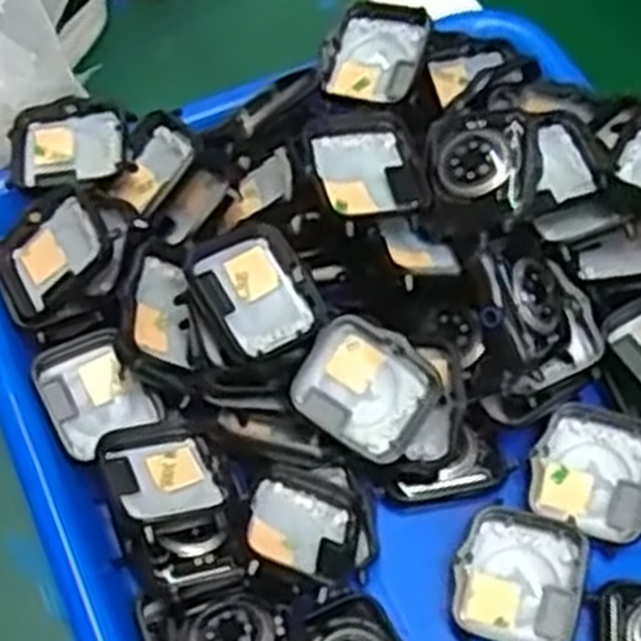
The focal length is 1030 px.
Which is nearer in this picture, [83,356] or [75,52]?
[83,356]

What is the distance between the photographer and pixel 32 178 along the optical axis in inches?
14.87

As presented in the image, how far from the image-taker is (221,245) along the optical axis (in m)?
0.340

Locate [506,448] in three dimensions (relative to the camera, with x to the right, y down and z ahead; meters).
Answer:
(0.061, 0.043, 0.350)

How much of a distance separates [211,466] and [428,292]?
9.6cm

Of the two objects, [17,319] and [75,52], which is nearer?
[17,319]

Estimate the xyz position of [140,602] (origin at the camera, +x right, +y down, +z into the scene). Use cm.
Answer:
(-5.6, 8.9, 31.6)

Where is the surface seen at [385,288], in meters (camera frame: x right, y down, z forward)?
(0.022, -0.011, 0.362)

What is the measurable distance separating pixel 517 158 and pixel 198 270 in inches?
4.30

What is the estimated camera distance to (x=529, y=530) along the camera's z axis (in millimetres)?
334

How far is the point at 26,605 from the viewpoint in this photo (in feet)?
1.071

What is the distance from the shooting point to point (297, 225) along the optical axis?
1.148 feet

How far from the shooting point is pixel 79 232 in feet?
1.184

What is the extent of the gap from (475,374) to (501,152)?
0.073 meters

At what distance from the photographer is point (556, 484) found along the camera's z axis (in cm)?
35.0

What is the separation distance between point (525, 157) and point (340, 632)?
0.530ft

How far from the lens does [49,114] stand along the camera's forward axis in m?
0.388

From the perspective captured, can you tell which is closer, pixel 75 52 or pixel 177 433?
pixel 177 433

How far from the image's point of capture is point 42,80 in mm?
385

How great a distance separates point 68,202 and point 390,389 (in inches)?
5.08

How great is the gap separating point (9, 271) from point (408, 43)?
174 mm
